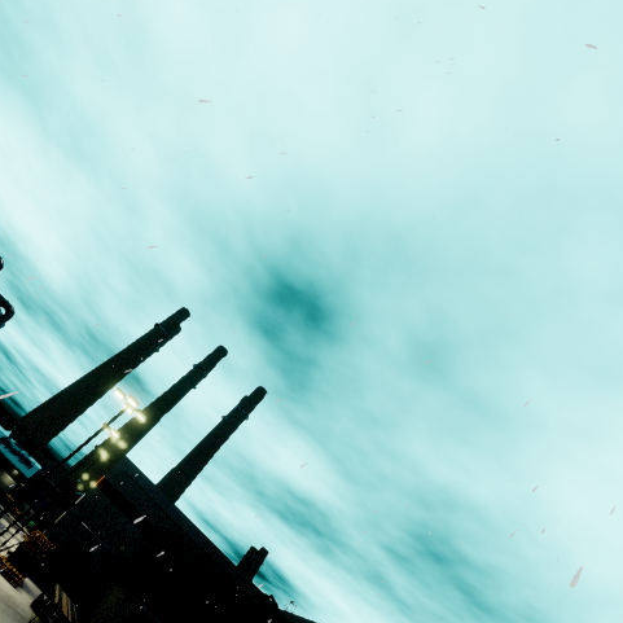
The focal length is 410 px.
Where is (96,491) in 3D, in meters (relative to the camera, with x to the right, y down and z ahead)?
(-20.17, 16.67, 42.25)

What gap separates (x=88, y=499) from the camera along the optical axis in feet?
137

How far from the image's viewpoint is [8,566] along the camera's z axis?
3006 cm

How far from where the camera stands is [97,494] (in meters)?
42.2

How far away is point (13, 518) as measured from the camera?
81.1m

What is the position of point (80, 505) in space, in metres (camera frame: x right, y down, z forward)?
(-21.06, 17.55, 41.34)

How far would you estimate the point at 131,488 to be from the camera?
43734 millimetres

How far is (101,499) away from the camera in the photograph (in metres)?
42.4

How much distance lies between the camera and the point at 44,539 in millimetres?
32944

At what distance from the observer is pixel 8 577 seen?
29903mm

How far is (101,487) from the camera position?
4256cm
